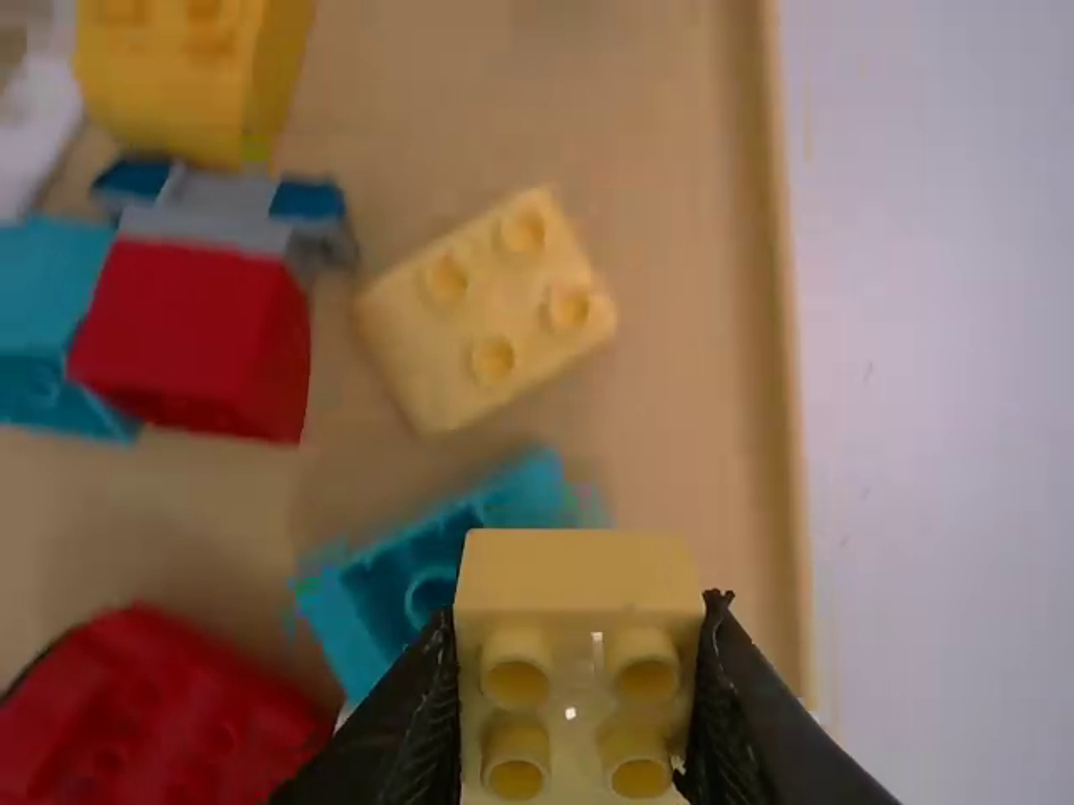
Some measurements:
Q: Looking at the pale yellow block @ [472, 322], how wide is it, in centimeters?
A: about 4.6 centimeters
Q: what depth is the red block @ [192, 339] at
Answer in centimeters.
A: about 11.6 centimeters
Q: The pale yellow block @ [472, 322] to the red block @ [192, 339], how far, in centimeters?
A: about 5.0 centimeters
